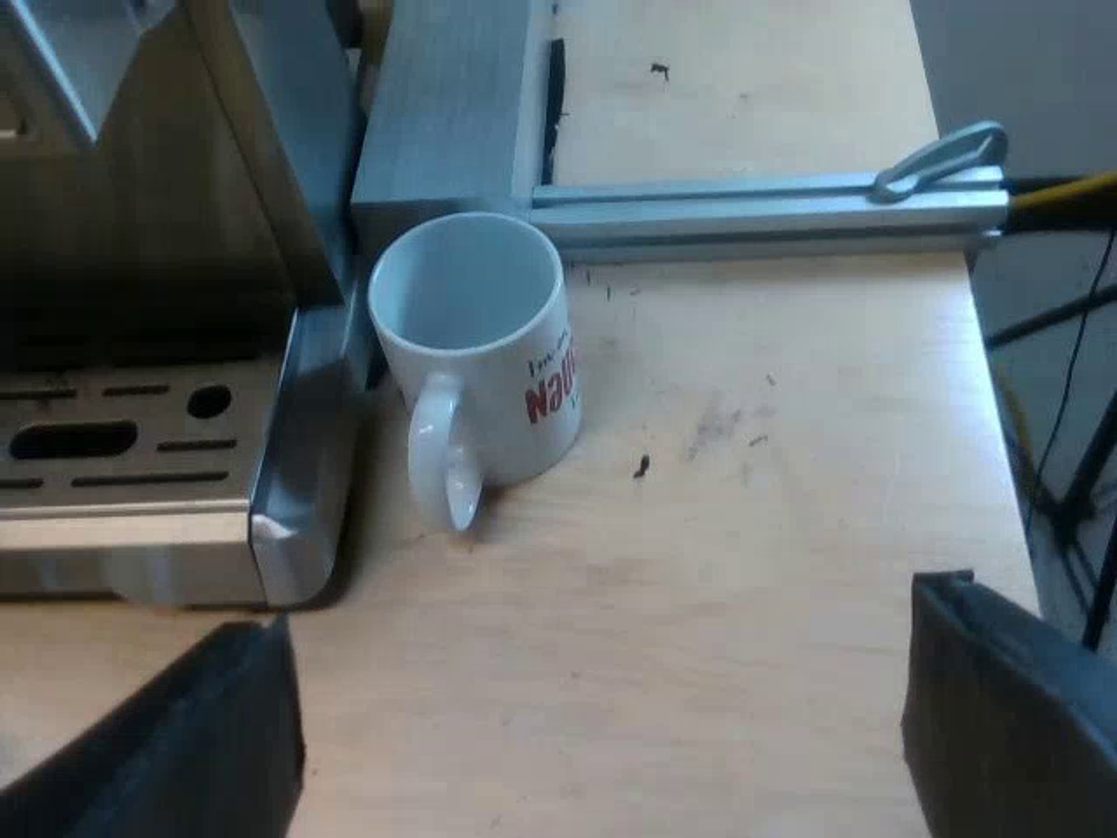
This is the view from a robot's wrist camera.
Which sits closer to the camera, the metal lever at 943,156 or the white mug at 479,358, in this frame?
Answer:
white mug
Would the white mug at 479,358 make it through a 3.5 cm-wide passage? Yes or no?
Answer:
no
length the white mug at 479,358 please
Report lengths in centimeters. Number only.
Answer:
12.4
